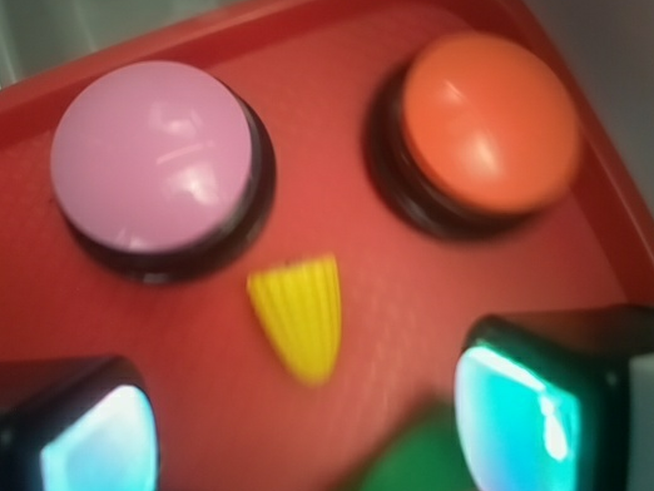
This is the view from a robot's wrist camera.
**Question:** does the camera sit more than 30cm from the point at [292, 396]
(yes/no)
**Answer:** no

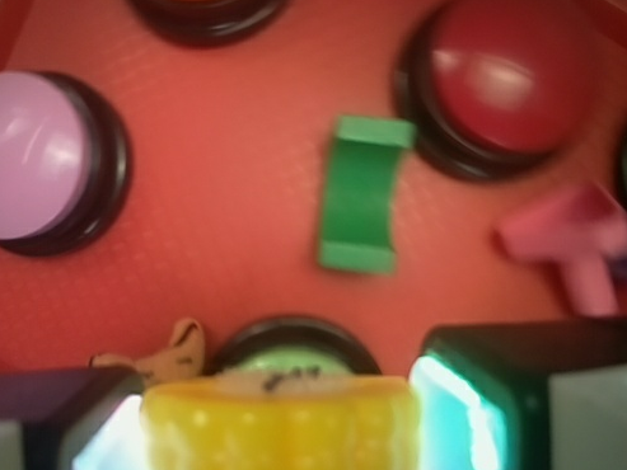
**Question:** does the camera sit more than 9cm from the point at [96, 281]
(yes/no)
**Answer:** yes

